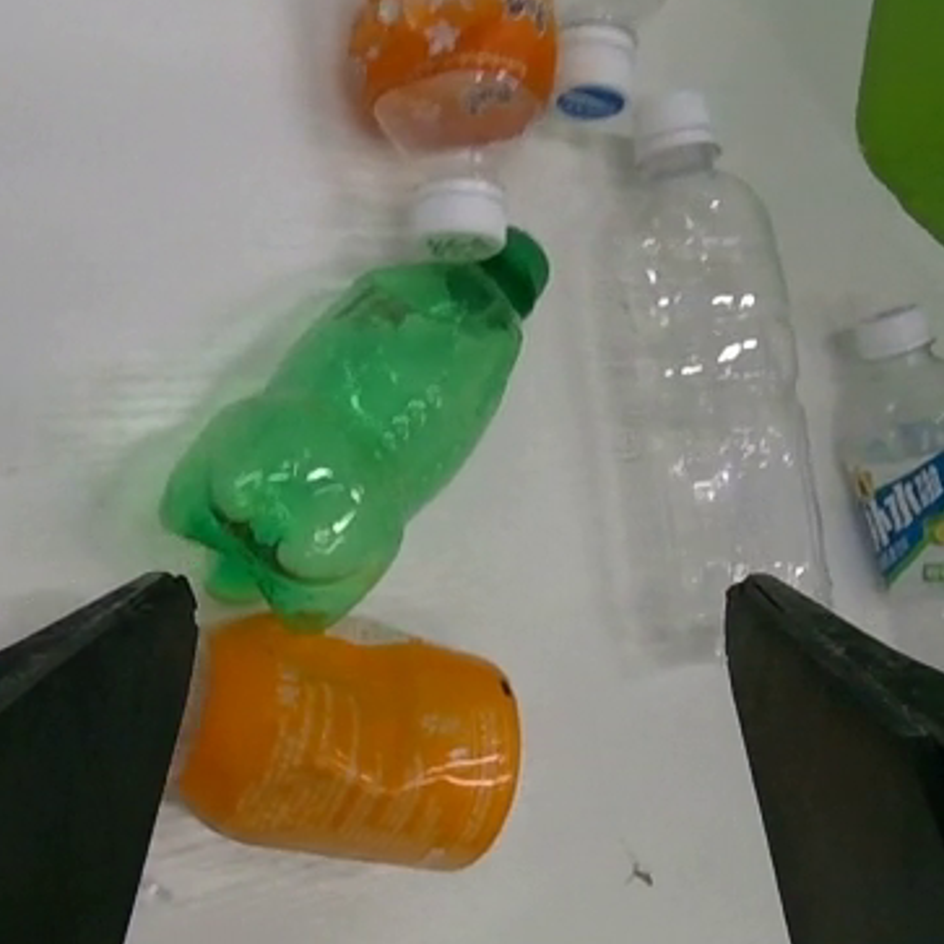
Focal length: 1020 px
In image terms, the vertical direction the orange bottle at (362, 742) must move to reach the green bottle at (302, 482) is up.
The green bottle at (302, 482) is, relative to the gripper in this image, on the left.
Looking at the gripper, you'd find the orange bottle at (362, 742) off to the left in this shot.
